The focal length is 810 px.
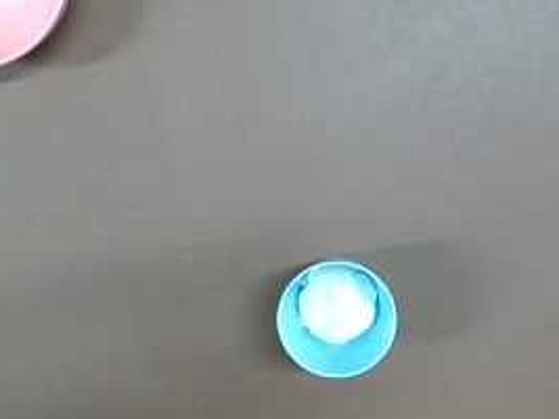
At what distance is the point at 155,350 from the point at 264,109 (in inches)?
7.69

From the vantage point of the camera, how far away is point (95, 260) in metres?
0.608

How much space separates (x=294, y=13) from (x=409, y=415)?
0.304m

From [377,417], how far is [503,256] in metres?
0.155

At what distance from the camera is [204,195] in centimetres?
59.6

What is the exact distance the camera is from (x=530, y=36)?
562mm

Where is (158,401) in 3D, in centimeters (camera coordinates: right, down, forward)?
(-9.1, 14.6, 61.6)

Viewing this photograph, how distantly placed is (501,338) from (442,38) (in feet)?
0.723

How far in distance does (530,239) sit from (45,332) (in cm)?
36.5

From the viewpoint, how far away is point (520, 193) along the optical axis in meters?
0.574

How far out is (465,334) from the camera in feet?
1.933

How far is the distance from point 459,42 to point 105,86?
0.248m

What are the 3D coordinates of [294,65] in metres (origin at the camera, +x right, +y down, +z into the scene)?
(0.012, -0.099, 0.580)

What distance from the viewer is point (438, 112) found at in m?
0.574

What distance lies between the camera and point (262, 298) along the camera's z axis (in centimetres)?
60.0

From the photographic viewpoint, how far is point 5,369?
623mm

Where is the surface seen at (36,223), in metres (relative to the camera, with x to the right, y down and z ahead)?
(-0.174, 0.011, 0.609)

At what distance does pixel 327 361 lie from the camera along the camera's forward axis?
0.566 meters
